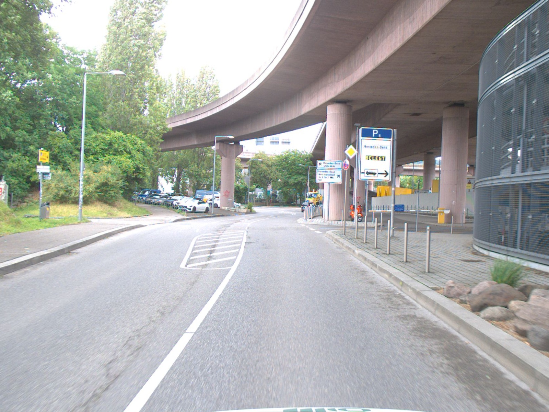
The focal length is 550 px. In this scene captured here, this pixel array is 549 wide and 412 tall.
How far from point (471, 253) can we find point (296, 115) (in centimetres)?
3880

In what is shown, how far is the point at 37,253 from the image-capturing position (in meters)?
14.6

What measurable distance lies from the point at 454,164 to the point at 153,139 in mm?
28818

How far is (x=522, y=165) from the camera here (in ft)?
44.5

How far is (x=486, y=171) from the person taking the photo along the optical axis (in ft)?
54.5

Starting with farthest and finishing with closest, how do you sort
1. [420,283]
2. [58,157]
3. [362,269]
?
[58,157] > [362,269] > [420,283]

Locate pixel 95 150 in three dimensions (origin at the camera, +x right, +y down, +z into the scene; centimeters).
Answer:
(-1546, -456, 4851)

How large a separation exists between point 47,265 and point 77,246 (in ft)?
14.5

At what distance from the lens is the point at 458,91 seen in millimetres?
38240

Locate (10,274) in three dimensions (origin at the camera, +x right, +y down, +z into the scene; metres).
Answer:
(-5.41, 1.35, 11.62)

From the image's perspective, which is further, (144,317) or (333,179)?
(333,179)

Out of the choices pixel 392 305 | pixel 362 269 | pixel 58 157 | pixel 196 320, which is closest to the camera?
pixel 196 320

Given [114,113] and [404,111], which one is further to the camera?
[114,113]

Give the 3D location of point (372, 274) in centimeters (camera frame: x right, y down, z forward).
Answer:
(213, 143, 1201)

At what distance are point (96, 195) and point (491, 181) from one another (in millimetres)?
32805

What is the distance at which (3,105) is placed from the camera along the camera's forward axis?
4259 centimetres

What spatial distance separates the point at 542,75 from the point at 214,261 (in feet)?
29.7

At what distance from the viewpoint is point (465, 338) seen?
6345 mm

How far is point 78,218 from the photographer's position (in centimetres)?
3261

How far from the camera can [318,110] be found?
48472mm

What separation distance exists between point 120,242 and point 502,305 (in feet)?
52.1

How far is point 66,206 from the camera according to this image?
4077cm

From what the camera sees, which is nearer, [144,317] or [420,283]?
[144,317]
